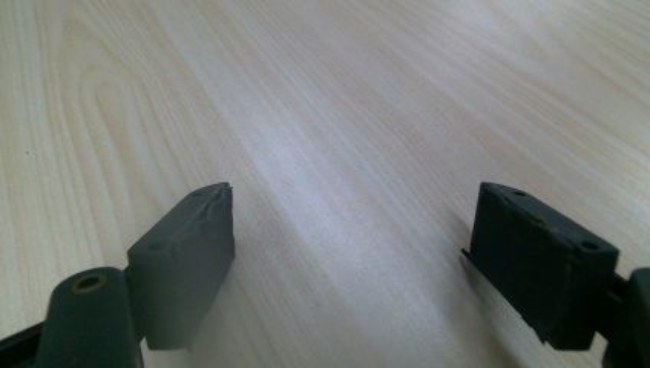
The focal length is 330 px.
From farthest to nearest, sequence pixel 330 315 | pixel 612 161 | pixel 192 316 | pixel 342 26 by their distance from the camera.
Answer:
pixel 342 26 > pixel 612 161 > pixel 330 315 > pixel 192 316

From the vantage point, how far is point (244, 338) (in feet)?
0.303

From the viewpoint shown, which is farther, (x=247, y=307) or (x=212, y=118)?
(x=212, y=118)

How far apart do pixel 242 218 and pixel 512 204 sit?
0.078 metres

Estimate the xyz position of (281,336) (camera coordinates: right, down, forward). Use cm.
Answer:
(-1.2, 4.3, 9.3)

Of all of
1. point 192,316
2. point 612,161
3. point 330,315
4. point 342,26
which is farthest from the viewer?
point 342,26

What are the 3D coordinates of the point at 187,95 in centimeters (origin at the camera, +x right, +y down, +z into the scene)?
(-5.6, -3.6, 13.7)

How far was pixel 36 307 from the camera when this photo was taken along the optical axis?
3.80 inches

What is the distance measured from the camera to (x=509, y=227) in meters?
0.073

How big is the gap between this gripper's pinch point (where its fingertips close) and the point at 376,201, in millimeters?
9

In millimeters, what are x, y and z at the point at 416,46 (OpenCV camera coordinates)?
(42, -62, 151)

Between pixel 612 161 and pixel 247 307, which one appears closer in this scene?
pixel 247 307

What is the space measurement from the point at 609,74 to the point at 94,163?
0.694 feet

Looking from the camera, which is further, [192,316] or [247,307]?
[247,307]

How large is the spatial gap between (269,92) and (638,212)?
139 millimetres

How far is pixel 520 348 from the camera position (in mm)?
91

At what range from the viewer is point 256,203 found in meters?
0.113

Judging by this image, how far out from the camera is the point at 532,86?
0.139 m

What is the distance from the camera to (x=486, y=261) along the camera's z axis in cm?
8.5

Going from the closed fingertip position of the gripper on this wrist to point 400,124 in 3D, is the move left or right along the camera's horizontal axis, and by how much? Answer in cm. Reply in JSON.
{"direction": "right", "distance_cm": 2.1}

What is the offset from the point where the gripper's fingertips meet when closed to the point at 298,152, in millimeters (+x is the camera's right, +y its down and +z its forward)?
(-19, -18, 11)

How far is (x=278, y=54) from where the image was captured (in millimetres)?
149

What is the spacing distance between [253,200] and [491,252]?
7.3 centimetres

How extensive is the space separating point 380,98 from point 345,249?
0.214 feet

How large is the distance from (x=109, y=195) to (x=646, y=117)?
0.204 m

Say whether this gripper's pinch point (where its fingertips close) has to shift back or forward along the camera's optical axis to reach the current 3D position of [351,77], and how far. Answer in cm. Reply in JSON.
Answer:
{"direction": "forward", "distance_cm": 3.0}

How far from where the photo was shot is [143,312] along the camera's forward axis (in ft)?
0.200
